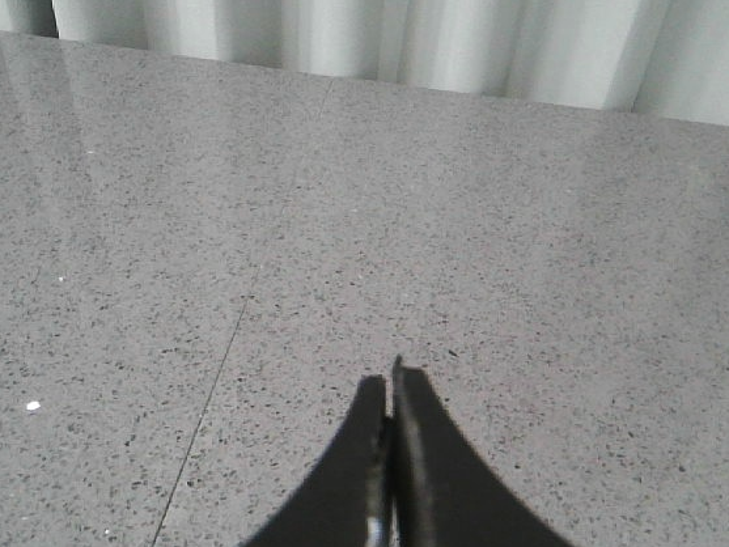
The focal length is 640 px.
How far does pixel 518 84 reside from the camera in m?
0.671

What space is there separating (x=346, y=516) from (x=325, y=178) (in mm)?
434

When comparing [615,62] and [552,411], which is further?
[615,62]

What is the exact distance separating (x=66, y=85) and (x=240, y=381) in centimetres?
37.7

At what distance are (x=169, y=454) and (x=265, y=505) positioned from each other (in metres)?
0.051

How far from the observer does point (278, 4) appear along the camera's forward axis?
0.634 metres

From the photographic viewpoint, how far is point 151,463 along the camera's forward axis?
0.299 metres

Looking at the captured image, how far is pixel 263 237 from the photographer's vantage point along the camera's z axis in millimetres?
431

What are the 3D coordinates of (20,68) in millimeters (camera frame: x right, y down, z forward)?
(-312, -186, 590)

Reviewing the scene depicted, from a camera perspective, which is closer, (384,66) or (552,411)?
(552,411)

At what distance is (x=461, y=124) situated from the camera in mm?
584

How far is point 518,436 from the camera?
326 mm

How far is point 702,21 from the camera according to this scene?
1.985 feet

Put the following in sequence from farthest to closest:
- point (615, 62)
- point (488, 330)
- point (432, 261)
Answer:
point (615, 62) → point (432, 261) → point (488, 330)

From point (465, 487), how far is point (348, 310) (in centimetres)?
30.8

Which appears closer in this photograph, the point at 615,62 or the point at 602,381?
the point at 602,381

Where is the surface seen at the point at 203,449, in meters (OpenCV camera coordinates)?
(-0.074, 0.081, 0.306)

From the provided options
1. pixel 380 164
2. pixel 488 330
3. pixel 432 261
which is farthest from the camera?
pixel 380 164

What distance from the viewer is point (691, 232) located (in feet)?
1.577

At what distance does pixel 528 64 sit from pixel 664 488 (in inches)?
18.57

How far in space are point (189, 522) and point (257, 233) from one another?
0.202 m

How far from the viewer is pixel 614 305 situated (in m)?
0.408

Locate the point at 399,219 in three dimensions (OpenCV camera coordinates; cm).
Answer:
(2.5, -3.9, 46.1)
